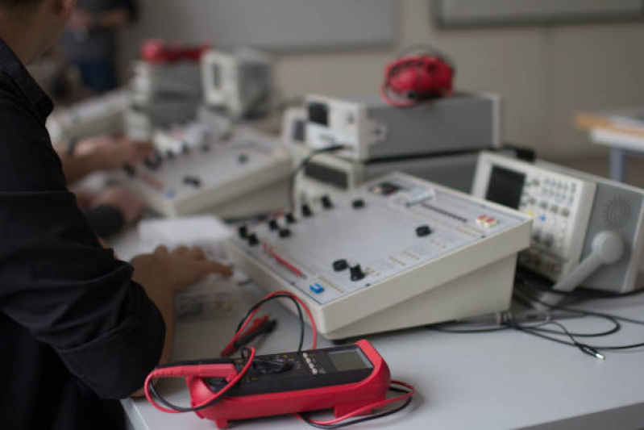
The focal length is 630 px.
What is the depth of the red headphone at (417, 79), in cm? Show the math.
Edge pixels: (383, 75), (455, 75)
Physical span across the view ≈ 17.1 cm
Apparent span = 455 - 383 = 72 px
Depth = focal length × physical span / apparent span = 630 × 17.1 / 72 = 149.6 cm
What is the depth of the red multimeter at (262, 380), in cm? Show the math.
Edge pixels: (154, 375), (376, 349)
Physical span across the view ≈ 29.4 cm
Apparent span = √((376 - 154)² + (375 - 349)²) = 224 px
Depth = focal length × physical span / apparent span = 630 × 29.4 / 224 = 82.7 cm
